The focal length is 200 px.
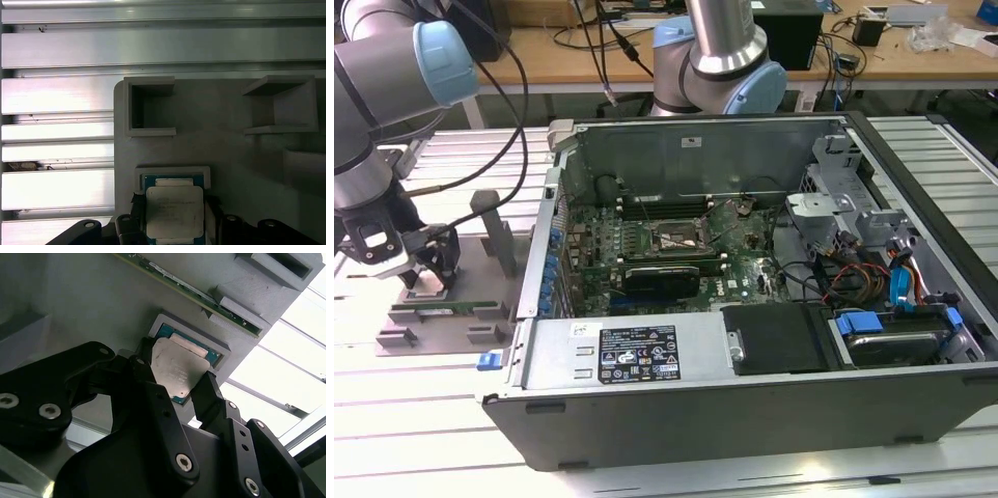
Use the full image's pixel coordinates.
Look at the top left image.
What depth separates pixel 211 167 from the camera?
165 millimetres

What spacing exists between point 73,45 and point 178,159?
133 millimetres

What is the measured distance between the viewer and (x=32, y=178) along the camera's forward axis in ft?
0.548

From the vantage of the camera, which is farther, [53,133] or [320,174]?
[53,133]

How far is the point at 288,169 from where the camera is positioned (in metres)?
0.164

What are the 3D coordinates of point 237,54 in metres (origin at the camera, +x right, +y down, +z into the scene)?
(0.066, -0.062, 0.177)

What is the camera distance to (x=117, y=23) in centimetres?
17.6

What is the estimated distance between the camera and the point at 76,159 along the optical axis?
0.170 metres

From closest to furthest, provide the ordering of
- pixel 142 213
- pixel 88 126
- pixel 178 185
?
pixel 142 213
pixel 178 185
pixel 88 126

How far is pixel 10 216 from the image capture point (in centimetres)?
16.7

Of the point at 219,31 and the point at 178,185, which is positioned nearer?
the point at 178,185

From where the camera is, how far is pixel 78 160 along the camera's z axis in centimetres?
17.0

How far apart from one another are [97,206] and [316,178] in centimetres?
16.5

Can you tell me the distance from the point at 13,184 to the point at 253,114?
209mm

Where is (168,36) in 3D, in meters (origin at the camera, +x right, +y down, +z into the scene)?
(0.005, -0.077, 0.176)

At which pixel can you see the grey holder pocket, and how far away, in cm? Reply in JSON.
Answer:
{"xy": [173, 171], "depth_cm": 15.5}

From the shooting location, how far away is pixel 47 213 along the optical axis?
167mm

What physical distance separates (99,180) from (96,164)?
1.3cm
